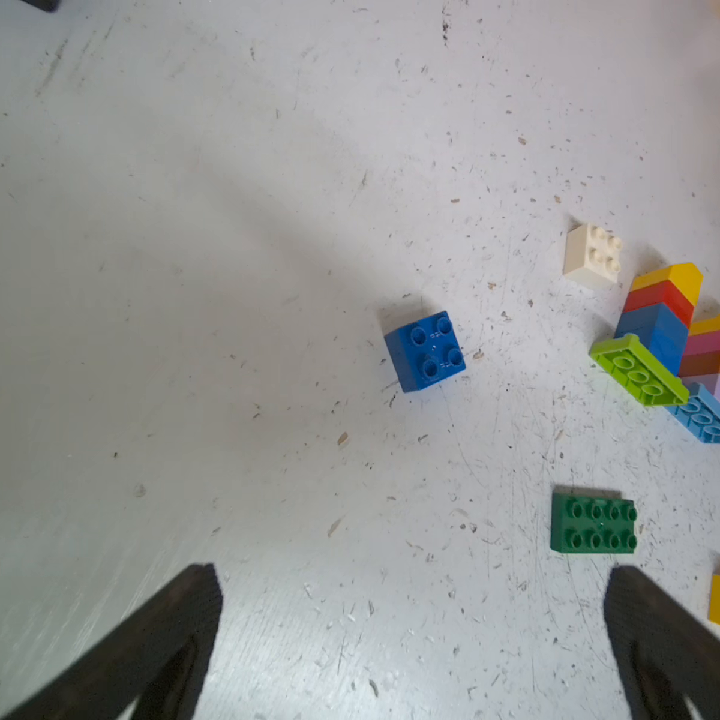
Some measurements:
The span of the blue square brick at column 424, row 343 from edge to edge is 0.035 metres.
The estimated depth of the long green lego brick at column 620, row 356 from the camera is 0.266 metres.
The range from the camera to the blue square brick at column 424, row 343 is 0.200 metres.
